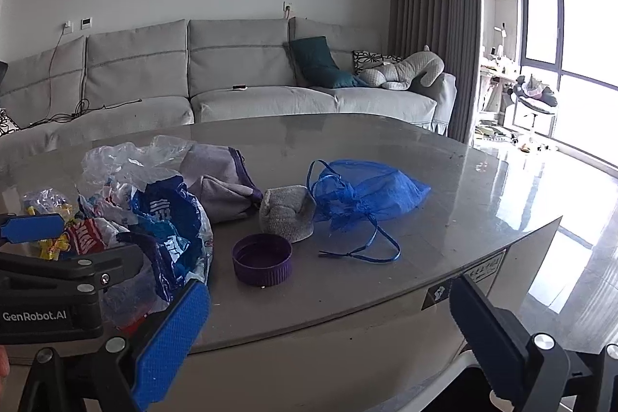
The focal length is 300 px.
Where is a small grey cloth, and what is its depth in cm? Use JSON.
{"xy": [288, 208], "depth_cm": 25.3}
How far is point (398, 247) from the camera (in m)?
0.258
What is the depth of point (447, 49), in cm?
203.8
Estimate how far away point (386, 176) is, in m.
0.304
